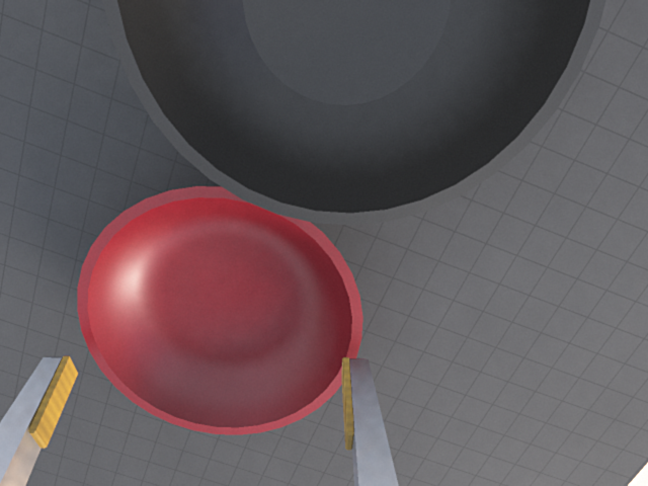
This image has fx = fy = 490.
Prompt: Is it the spot at pixel column 564, row 78 or the bowl at column 219, row 312 that's closer to the camera?
Options: the spot at pixel column 564, row 78 | the bowl at column 219, row 312
Response: the spot at pixel column 564, row 78

Prompt: From the camera, how far is the spot at pixel column 434, row 14?
Options: 197 mm | 125 mm
Response: 125 mm

Prompt: whats closer to the camera the spot at pixel column 303, row 10 or the spot at pixel column 260, row 292
Options: the spot at pixel column 303, row 10 | the spot at pixel column 260, row 292
Response: the spot at pixel column 303, row 10

